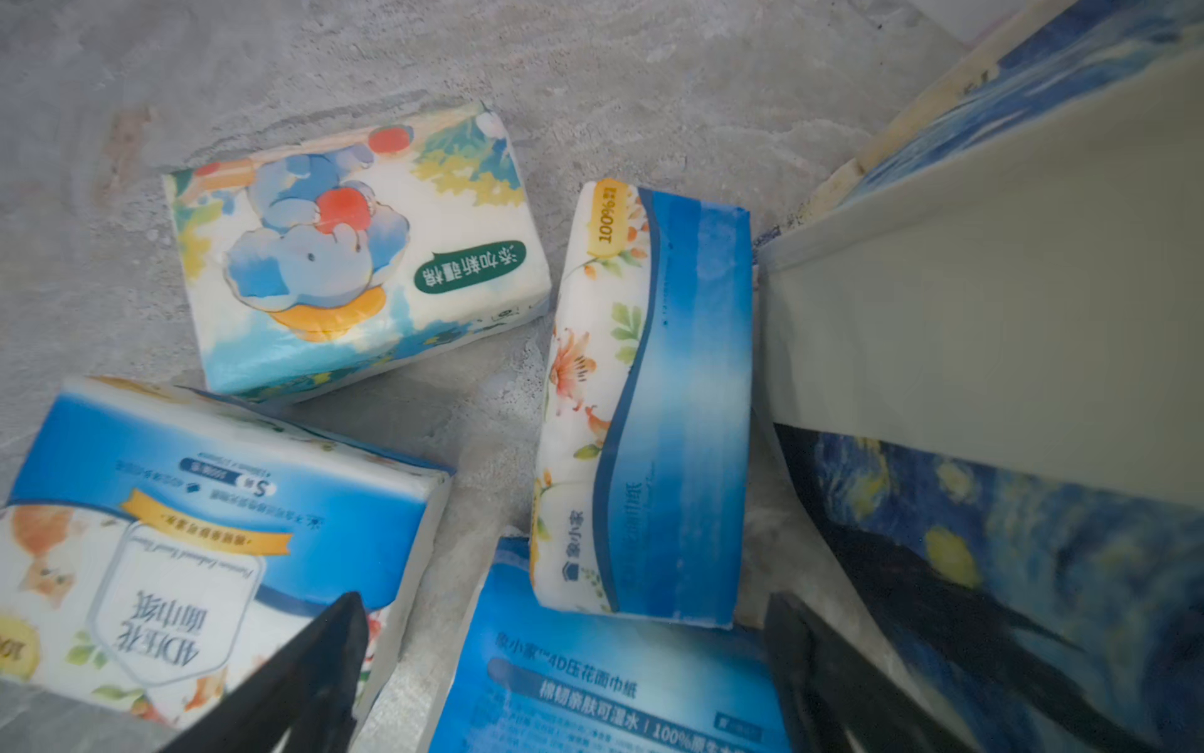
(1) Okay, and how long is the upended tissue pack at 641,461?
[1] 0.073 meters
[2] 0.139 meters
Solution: 2
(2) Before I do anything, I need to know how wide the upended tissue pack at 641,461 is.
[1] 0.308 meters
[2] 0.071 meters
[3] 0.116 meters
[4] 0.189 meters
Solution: 2
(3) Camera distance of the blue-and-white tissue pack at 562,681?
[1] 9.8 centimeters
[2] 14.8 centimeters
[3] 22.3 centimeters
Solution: 2
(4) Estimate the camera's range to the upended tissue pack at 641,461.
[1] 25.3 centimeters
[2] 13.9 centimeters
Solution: 2
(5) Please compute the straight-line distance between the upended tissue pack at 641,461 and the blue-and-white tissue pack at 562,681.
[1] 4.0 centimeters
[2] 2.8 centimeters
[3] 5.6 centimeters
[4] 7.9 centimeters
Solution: 4
